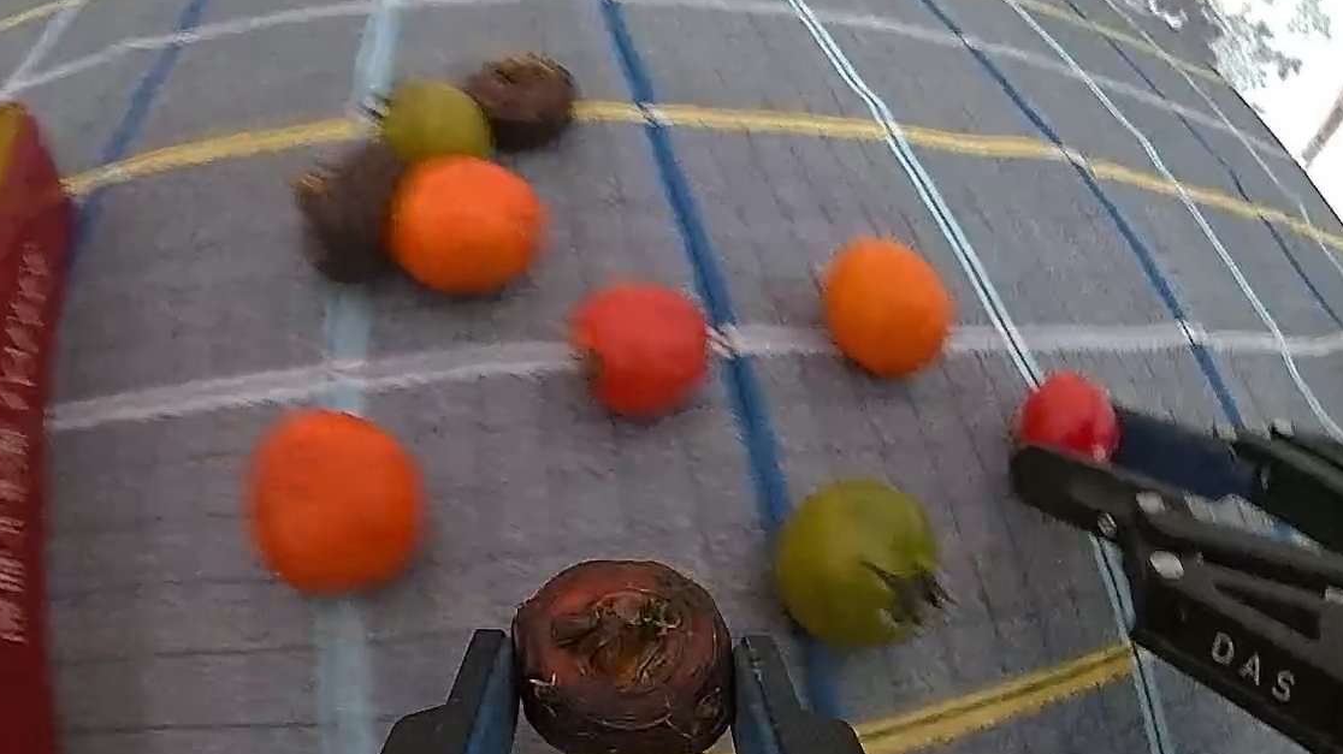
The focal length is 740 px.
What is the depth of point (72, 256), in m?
0.192
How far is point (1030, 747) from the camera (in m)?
0.152
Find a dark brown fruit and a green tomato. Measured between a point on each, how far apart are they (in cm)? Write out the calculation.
Dark brown fruit: at (619, 647), depth ≈ 11.1 cm
Green tomato: at (859, 545), depth ≈ 13.9 cm
Difference across the image ≈ 4.9 cm
Depth difference = 13.9 - 11.1 = 2.8 cm
Straight-line distance = √(difference across the image² + depth difference²) = √(4.9² + 2.8²) = 5.6 cm
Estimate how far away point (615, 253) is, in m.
0.212
